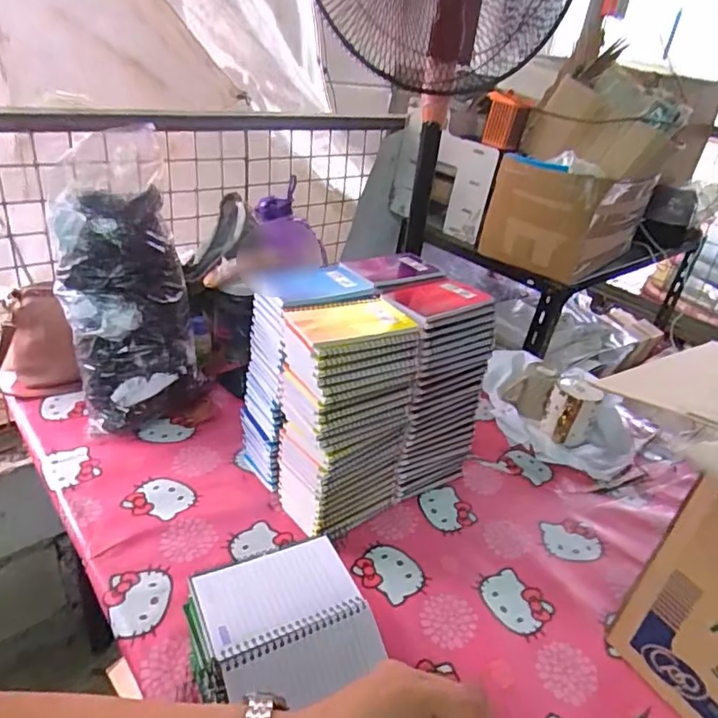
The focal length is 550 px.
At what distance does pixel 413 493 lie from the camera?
779 millimetres

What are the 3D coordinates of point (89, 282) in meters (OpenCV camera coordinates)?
(-0.365, -0.104, 0.743)

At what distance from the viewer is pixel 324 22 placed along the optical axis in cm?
172.7

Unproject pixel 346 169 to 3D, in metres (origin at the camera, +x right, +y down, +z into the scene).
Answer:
(-0.029, -0.451, 1.303)

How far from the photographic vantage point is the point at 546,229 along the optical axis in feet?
3.522

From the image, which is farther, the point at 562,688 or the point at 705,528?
the point at 562,688

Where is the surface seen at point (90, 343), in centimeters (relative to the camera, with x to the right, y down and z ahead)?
(-37.6, -2.2, 77.1)

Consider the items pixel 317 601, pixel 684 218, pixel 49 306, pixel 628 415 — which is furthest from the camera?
pixel 684 218

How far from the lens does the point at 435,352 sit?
26.39 inches

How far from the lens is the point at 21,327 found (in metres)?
0.832

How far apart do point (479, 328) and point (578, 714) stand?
1.396 ft

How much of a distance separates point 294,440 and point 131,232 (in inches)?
14.66

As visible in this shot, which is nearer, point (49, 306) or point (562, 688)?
point (562, 688)

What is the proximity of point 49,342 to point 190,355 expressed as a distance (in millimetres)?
214

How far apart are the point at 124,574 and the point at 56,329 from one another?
0.405 metres

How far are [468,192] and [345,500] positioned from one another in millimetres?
832

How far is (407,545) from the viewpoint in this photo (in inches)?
27.89

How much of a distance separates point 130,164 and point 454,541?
74.5cm

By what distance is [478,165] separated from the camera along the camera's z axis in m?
1.209

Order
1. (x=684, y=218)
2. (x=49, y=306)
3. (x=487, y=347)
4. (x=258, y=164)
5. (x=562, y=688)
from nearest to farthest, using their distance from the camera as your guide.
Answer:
1. (x=562, y=688)
2. (x=487, y=347)
3. (x=49, y=306)
4. (x=258, y=164)
5. (x=684, y=218)

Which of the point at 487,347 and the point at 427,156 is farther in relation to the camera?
the point at 427,156

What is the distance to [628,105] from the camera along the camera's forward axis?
1137 mm

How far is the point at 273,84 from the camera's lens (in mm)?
1387
